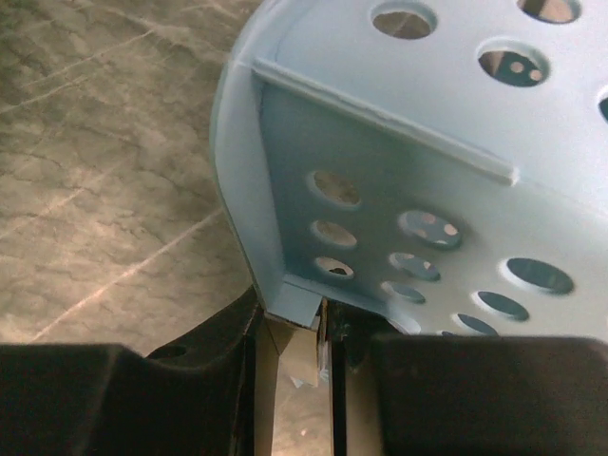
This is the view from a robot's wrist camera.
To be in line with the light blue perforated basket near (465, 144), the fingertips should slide 3 cm to the right.
